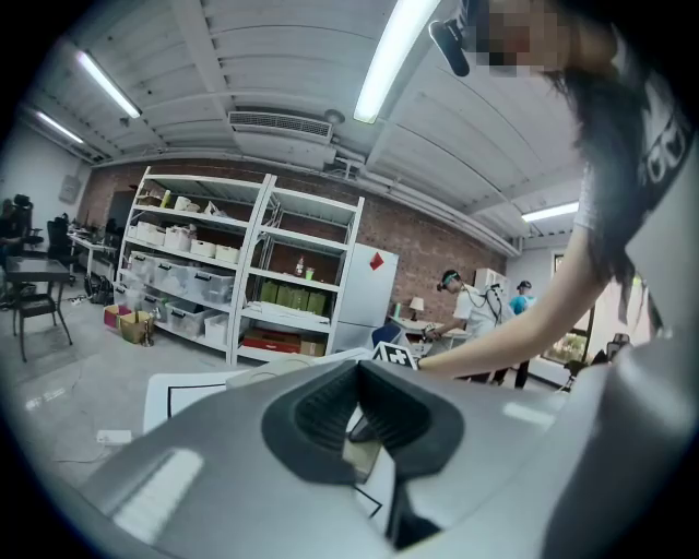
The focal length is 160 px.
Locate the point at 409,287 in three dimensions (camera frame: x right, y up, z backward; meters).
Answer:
(0.887, -0.143, -2.541)

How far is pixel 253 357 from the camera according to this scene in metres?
1.43

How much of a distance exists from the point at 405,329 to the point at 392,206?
6.000ft

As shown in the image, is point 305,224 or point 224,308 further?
point 305,224

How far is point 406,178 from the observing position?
228.4cm

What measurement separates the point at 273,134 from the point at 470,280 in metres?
3.92

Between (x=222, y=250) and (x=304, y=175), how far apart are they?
5.100ft

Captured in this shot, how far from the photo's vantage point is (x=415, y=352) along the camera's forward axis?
1.83m

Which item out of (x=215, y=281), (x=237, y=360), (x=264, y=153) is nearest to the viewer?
(x=215, y=281)

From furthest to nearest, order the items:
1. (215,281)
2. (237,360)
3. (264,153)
(264,153), (237,360), (215,281)

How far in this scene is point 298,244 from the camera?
191.3 centimetres

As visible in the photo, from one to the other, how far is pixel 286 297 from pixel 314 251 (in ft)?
2.40

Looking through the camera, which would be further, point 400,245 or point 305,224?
point 400,245

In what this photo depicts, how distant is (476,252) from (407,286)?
1.81 m

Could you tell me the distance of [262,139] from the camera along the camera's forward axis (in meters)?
1.50

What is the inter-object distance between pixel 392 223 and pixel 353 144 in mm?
1262

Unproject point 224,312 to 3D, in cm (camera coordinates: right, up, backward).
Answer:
(-151.2, -40.2, -163.2)

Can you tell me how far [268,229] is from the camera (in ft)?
4.82

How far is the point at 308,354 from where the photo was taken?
1.70 m

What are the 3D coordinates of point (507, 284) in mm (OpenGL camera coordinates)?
(3292, -122, -2769)

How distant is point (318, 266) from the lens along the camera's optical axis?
2161 mm

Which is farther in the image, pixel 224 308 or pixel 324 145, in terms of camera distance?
pixel 324 145

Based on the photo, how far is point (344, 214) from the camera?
5.938 ft
